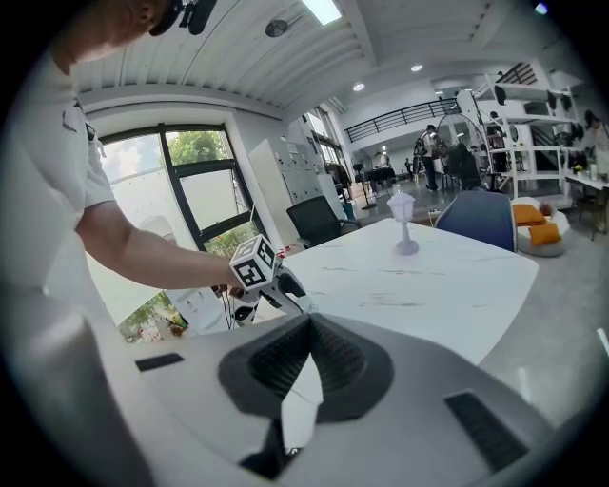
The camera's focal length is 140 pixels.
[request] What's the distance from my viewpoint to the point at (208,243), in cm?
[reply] 158.1cm
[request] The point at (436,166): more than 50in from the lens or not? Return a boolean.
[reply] true
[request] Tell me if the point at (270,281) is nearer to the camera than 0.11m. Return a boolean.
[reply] false
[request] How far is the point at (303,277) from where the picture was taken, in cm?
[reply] 50.5cm
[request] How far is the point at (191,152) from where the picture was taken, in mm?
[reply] 1349mm
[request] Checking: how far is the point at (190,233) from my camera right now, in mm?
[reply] 1305mm
